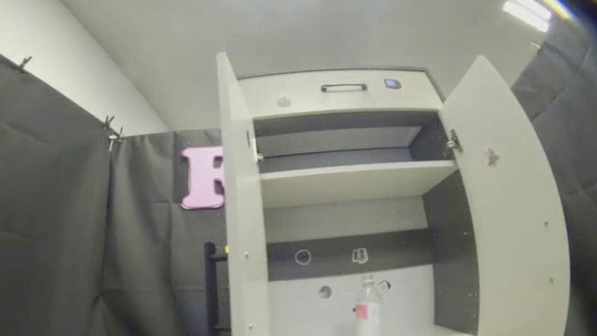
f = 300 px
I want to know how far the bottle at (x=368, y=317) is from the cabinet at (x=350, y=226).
~12.6 inches
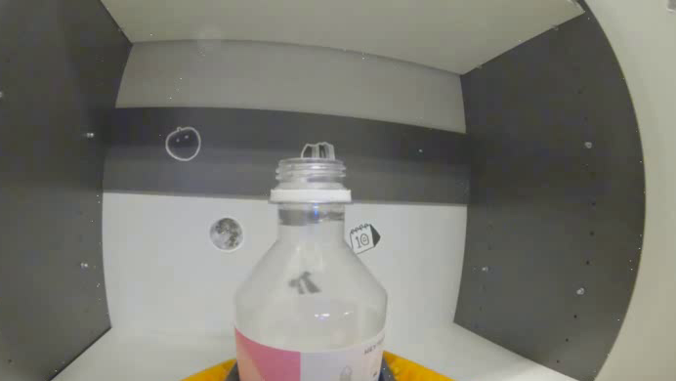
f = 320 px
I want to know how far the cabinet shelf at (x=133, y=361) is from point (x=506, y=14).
~24.2 inches
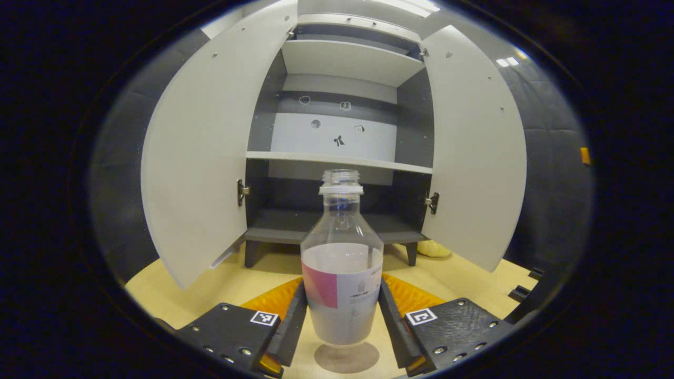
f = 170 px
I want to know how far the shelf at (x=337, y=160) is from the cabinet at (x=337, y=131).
~13.7 inches
